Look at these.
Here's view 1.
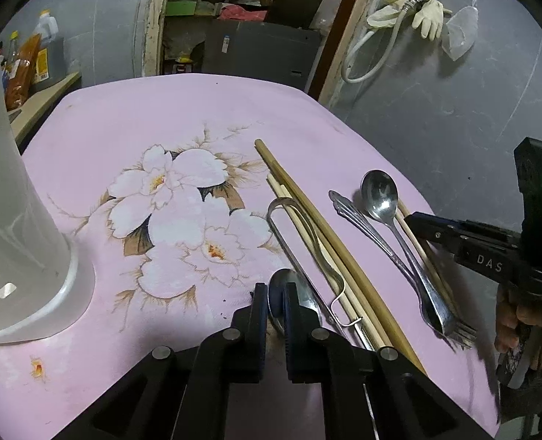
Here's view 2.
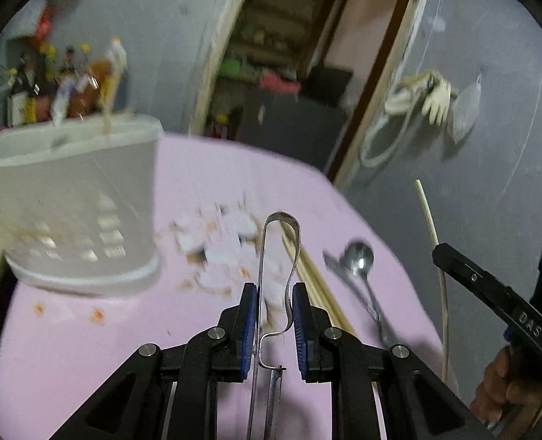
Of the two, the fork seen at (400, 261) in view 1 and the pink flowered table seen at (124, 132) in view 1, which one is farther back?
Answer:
the pink flowered table
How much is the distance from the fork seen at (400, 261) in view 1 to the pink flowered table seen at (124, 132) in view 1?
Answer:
29.0 cm
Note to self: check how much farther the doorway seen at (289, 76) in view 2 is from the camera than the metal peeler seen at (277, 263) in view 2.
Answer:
147.3 cm
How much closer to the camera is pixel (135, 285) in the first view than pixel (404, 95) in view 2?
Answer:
59.2 cm
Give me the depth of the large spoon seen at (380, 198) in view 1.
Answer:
17.5 cm
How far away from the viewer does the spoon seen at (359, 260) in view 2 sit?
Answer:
25.5 cm
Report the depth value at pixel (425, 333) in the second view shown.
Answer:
21.2 cm
